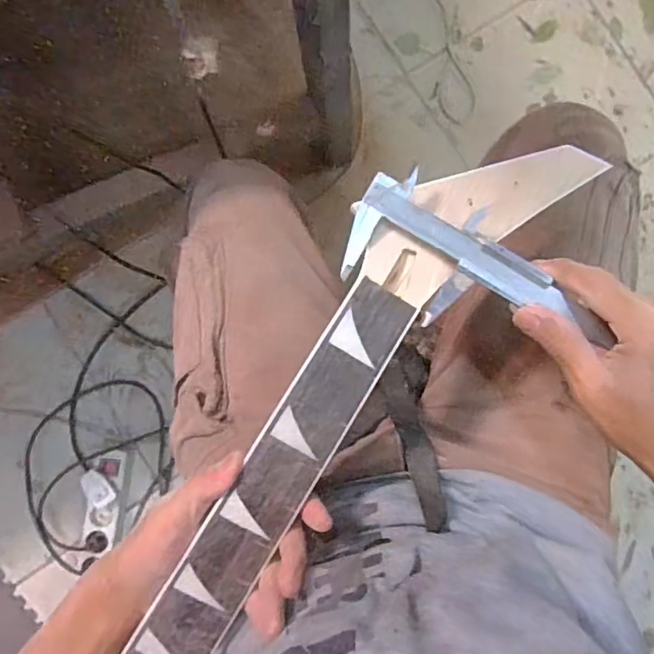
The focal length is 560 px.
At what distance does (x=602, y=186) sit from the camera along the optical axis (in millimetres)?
438

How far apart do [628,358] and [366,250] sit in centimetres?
16.3

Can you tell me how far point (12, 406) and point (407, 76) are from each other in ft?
3.077

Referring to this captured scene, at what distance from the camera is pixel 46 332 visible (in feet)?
3.506

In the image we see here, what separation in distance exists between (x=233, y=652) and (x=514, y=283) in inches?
11.55

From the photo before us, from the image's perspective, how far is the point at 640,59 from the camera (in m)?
1.030

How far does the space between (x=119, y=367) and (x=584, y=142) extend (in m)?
0.879

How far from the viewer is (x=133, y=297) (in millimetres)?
1076

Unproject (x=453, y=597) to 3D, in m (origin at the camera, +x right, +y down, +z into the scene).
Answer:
(0.076, 0.157, 0.319)

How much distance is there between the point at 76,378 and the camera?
3.479 ft

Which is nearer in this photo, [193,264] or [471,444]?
[471,444]

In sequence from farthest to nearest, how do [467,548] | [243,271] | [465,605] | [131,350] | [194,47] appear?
[131,350] > [243,271] > [194,47] > [467,548] > [465,605]

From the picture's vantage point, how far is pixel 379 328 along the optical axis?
1.119 feet

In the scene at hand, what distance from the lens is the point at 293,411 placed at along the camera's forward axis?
34.7 centimetres

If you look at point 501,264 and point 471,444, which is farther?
point 471,444

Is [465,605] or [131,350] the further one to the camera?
[131,350]

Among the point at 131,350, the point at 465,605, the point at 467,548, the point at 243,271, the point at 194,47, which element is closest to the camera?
the point at 465,605

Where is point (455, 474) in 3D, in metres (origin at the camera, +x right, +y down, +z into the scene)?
(0.100, 0.112, 0.417)

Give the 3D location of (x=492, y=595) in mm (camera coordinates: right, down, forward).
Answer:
(98, 155, 314)

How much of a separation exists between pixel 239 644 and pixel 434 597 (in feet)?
0.440

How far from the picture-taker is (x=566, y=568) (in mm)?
358

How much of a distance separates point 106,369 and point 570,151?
91.7 centimetres

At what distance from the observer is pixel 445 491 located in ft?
1.358
